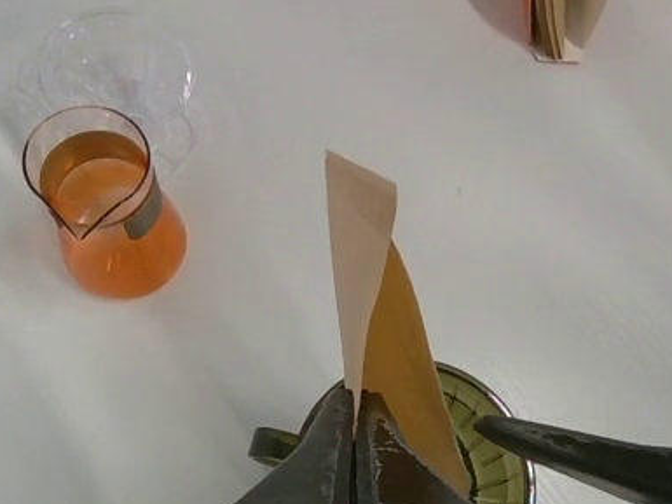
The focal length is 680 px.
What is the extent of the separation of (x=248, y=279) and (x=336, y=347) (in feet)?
0.278

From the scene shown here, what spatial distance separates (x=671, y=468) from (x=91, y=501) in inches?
16.44

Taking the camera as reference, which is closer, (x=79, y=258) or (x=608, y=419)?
(x=79, y=258)

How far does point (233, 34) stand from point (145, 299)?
25.0 cm

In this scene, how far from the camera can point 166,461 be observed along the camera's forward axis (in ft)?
1.529

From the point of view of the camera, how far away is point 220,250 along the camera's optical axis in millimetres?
532

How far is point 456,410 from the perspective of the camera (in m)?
0.311

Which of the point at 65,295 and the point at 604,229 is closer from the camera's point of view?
the point at 65,295

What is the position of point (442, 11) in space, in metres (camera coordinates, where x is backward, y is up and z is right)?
(-0.648, 0.220, 0.099)

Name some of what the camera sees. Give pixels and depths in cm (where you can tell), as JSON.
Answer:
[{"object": "brown paper coffee filter", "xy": [384, 321], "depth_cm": 15.4}, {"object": "glass carafe", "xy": [116, 215]}, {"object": "green glass dripper", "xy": [489, 459]}]

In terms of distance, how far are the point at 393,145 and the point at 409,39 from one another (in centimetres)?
11.2

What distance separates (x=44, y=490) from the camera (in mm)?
451

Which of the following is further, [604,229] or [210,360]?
[604,229]

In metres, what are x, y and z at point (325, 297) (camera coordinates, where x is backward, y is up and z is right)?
(-0.526, -0.035, -0.008)

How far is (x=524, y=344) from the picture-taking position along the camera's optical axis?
52.8 cm

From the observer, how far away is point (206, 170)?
1.833 ft

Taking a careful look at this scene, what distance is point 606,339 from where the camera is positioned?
53.7cm

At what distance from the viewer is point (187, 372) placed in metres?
0.492
